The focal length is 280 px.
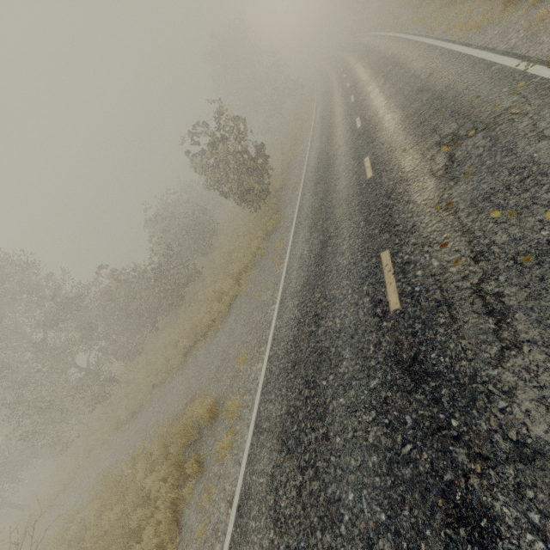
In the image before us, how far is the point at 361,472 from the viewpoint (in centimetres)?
340

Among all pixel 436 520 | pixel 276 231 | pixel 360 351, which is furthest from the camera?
pixel 276 231

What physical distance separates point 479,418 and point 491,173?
3959 mm

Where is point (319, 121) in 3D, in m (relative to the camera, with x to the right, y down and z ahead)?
(3.25, -11.26, 20.19)

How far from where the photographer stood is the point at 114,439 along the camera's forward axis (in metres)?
14.8

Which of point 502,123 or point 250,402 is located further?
point 250,402

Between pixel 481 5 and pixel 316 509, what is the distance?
15.6m

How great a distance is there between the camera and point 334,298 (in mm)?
5941

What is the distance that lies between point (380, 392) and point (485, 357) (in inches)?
53.8

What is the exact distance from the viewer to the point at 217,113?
43.3 feet

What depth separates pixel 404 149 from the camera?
7.34 metres

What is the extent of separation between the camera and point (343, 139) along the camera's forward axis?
40.7ft

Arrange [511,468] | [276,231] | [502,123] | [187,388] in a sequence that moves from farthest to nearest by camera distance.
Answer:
1. [276,231]
2. [187,388]
3. [502,123]
4. [511,468]

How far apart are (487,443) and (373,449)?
4.19 ft

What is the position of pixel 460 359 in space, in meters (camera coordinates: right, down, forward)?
(2.20, 1.01, 3.27)

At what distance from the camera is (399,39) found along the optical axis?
618 inches

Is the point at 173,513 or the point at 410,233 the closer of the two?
the point at 410,233

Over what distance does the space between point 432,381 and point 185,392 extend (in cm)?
990

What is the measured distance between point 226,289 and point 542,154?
11196 mm

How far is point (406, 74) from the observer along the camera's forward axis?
11039 millimetres

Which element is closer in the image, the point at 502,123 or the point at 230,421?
the point at 502,123

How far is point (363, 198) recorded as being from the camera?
7.56m

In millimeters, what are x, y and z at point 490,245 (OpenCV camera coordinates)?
(3006, -414, 3840)
